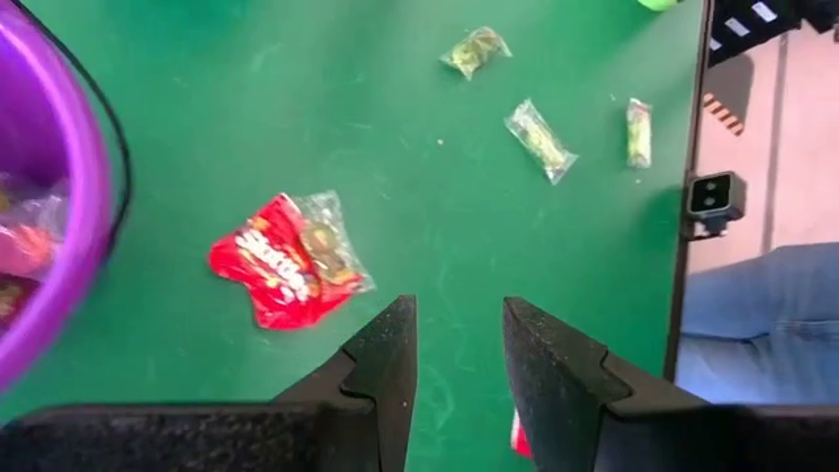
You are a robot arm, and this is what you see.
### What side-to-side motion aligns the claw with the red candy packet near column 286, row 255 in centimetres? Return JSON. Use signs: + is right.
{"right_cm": -9.9}

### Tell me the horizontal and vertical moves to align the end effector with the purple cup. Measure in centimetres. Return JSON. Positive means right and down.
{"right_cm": -21.1, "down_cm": -2.2}

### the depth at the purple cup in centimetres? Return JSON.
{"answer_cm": 21.6}

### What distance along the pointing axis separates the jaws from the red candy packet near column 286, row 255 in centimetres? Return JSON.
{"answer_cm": 15.8}

